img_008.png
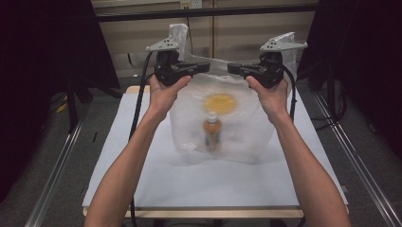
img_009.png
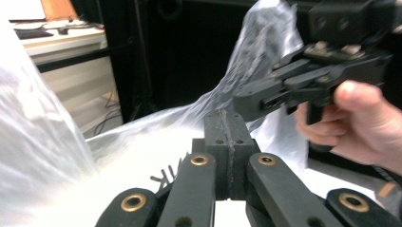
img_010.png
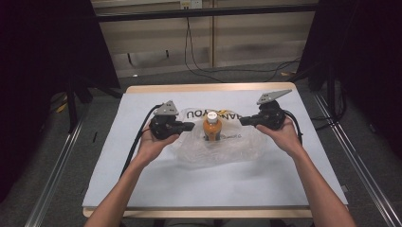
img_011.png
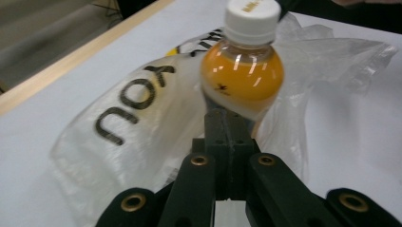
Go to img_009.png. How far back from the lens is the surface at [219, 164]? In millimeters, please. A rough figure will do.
81 millimetres
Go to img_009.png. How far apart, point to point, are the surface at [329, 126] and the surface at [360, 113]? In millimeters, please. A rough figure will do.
40 millimetres
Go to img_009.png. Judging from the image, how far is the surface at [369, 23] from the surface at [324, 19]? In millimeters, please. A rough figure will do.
32 millimetres
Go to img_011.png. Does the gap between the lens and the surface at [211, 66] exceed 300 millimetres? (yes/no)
no
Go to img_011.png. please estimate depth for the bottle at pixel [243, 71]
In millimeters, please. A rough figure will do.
133 millimetres
